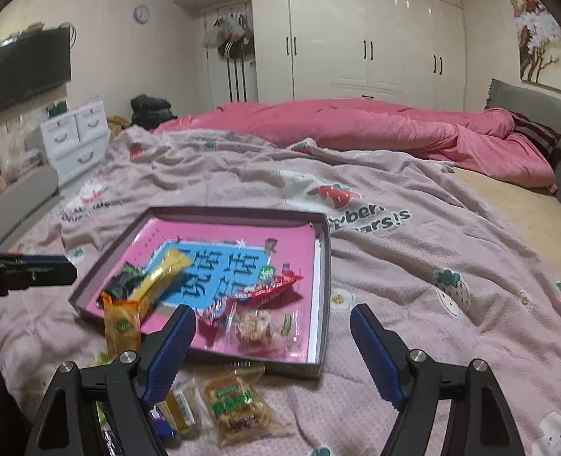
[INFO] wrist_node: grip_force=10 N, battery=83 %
Input: Which is the more distant of the bedspread at (433, 321) and the point at (311, 235)?
Output: Looks like the point at (311, 235).
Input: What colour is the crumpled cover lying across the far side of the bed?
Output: Pink
Input: Depth reading at the point at (269, 412)?
Output: It's 0.14 meters away.
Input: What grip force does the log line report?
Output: 10 N
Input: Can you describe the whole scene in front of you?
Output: You are looking across a bed with a grey patterned cover, in a room with tall white cupboards at the back. An open, shallow box with several small packets in it sits on the bed, and more packets lie just in front of it. Two dark gripper fingers reach in from the bottom of the view.
Input: Looking at this photo, is the point at (399, 274) or the point at (177, 385) farther from where the picture was taken?
Output: The point at (399, 274), it's more distant.
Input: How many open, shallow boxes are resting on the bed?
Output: One
